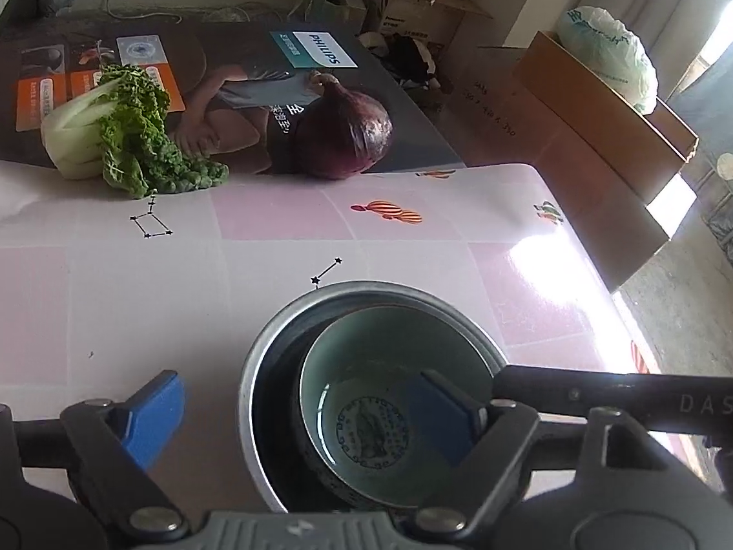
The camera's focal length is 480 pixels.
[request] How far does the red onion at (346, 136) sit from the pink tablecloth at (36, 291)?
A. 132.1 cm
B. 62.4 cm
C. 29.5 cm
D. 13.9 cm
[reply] C.
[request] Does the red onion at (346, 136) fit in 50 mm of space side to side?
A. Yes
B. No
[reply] B.
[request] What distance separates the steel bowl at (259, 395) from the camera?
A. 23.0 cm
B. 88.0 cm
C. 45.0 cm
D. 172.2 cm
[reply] A.
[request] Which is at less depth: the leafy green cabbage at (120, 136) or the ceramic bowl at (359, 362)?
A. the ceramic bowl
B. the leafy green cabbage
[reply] A.
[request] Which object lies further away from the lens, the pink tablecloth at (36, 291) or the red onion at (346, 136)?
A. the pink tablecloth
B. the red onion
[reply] B.
